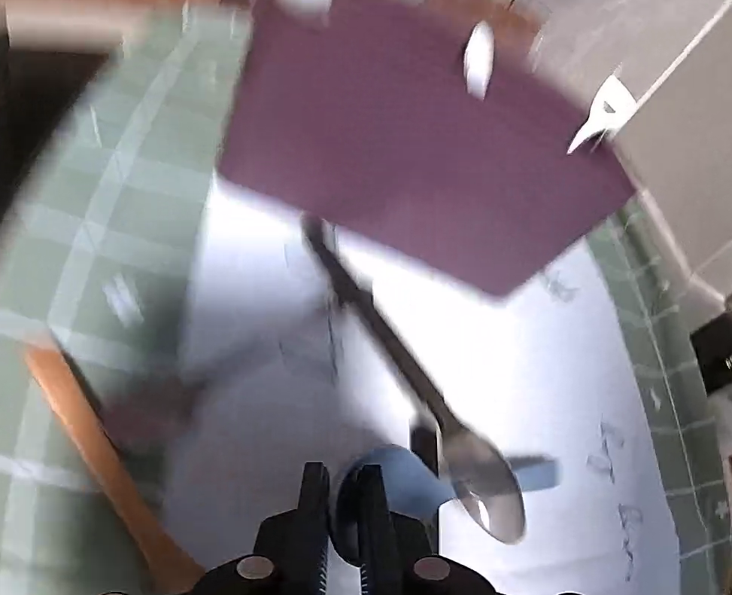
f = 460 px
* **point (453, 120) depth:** 17.6 centimetres
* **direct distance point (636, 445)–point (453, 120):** 23.1 centimetres
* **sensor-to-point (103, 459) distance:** 12.2 centimetres
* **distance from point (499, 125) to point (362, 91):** 5.6 centimetres
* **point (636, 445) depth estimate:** 25.5 centimetres
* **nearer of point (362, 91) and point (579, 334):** point (362, 91)
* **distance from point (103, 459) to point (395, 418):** 11.6 centimetres
